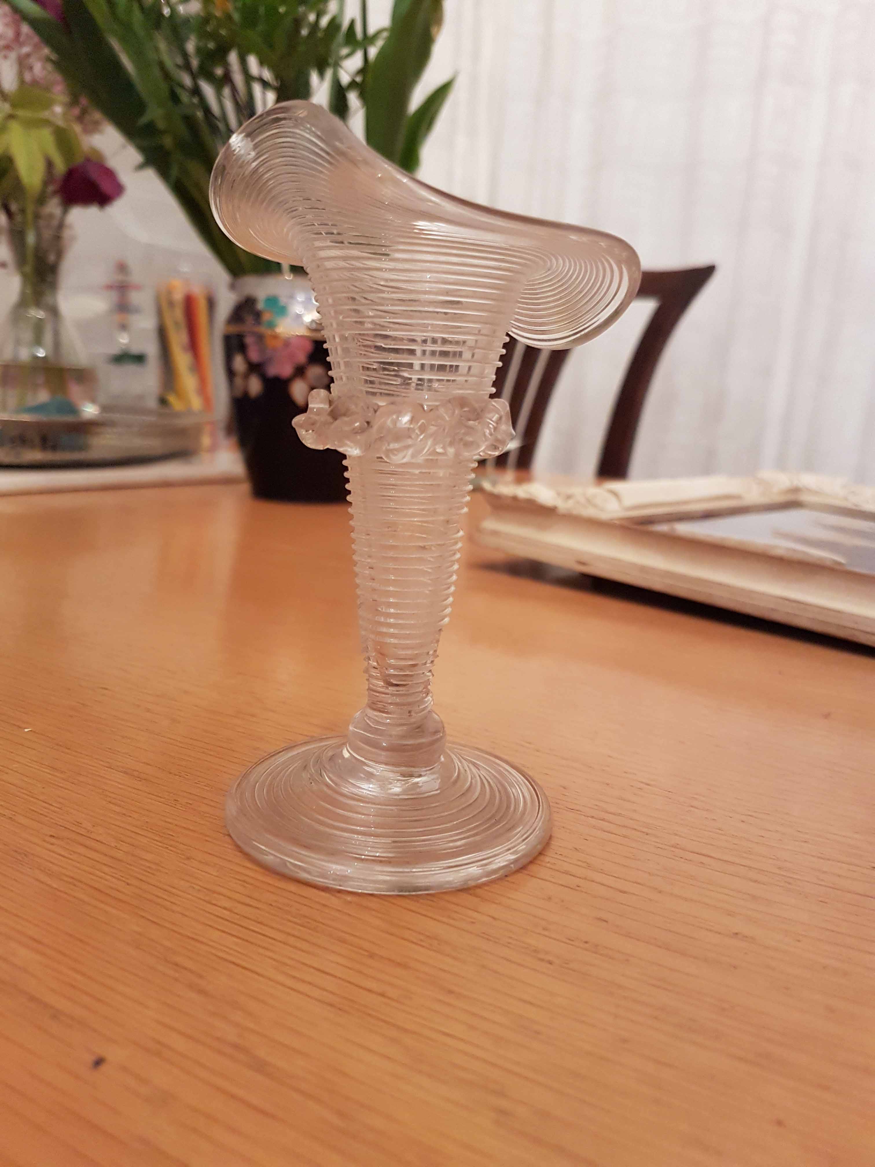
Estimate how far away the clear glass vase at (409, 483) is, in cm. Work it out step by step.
Edge pixels: (320, 104), (320, 887)
Physical size ≈ 17.2 cm
Apparent size = 887 − 104 = 783 px
Focal length ≈ 880 px
Depth = focal length × physical size / apparent size = 880 × 17.2 / 783 = 19.3 cm
